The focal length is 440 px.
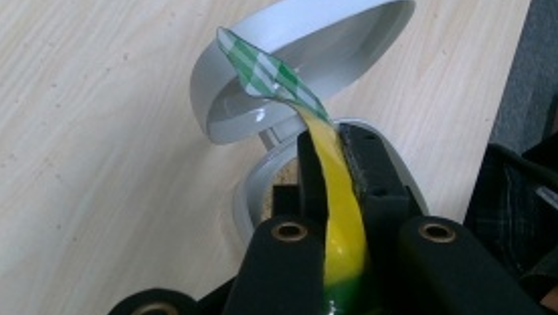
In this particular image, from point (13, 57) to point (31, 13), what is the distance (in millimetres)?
32

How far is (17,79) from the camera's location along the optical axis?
0.271 metres

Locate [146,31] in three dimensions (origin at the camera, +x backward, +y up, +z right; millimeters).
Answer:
(-290, 84, -88)

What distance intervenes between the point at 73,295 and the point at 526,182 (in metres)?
0.388

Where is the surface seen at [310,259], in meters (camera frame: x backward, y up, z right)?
(-0.065, -0.015, 0.005)

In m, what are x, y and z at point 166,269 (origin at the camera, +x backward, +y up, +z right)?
(-0.265, -0.066, -0.066)

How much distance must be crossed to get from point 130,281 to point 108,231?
0.105 feet

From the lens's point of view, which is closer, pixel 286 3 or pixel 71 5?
pixel 286 3

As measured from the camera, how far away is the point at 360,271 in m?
0.079

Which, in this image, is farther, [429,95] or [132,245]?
[429,95]

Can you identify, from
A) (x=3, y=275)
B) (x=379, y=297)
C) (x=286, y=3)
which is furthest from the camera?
(x=3, y=275)

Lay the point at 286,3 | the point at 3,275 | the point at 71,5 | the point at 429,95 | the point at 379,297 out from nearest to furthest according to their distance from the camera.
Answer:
the point at 379,297
the point at 286,3
the point at 3,275
the point at 71,5
the point at 429,95

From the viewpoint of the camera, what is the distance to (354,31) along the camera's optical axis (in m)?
0.150

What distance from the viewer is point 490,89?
327 millimetres

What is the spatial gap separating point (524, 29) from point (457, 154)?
107.0 cm

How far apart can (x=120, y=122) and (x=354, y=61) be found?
0.167 m

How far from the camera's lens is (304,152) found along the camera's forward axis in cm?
9.6

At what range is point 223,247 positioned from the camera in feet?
0.894

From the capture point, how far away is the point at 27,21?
27.9 centimetres

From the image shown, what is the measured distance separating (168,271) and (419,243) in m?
0.222

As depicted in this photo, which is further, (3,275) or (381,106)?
(381,106)

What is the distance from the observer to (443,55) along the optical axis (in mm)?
326

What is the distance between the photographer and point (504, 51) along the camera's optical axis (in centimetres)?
33.6
